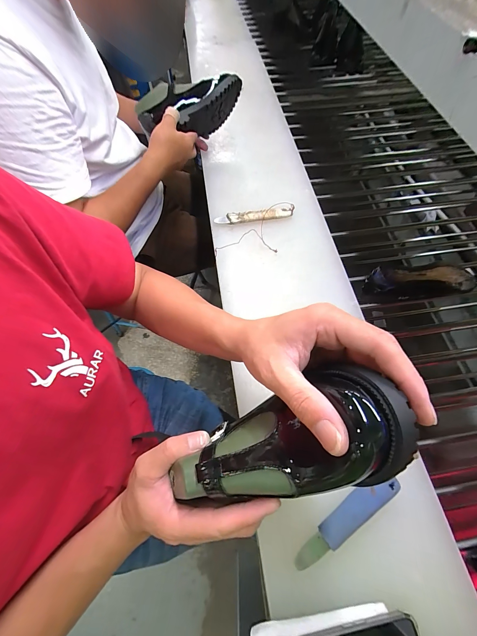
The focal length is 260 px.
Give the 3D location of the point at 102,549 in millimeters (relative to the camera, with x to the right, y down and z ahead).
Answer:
(-136, 232, 260)

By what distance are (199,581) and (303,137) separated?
4.711 ft

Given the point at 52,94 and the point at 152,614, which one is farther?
the point at 152,614

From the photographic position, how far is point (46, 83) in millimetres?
338

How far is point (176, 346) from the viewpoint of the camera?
48.24 inches

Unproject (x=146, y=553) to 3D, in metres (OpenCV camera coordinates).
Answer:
(-0.149, 0.379, 0.420)

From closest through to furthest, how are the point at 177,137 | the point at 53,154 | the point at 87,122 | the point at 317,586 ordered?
the point at 317,586, the point at 53,154, the point at 87,122, the point at 177,137

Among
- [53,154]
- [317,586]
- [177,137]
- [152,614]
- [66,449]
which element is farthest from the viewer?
[152,614]

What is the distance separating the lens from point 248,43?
35.04 inches

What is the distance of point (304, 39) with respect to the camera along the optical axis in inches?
42.97

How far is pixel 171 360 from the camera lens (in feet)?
3.88

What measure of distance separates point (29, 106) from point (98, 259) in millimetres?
231

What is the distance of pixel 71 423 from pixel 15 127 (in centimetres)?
36.9

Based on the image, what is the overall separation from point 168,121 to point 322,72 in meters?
0.96

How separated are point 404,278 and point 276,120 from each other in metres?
0.59

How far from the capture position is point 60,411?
0.788 feet

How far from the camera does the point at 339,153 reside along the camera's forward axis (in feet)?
2.58

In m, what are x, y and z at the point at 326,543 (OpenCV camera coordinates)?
(0.104, 0.267, 0.309)

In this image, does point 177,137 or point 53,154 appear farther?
point 177,137

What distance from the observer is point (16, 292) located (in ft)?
0.68

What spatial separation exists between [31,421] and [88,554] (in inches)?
6.22

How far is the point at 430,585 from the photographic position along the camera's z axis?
0.30 metres

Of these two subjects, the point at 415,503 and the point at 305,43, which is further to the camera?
the point at 305,43
